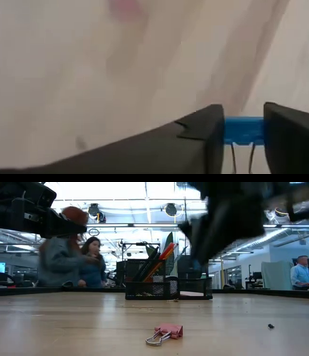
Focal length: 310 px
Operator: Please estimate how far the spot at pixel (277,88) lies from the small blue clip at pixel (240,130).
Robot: approx 0.062 meters
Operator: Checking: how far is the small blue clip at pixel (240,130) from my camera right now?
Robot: Roughly 0.097 meters.
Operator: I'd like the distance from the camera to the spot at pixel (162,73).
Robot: I'd say 0.159 meters.
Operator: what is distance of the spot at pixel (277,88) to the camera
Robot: The spot at pixel (277,88) sits about 0.147 meters away.
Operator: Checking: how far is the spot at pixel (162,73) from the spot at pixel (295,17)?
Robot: The distance is about 0.079 meters.
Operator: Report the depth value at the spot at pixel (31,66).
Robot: It's roughly 0.171 meters from the lens.
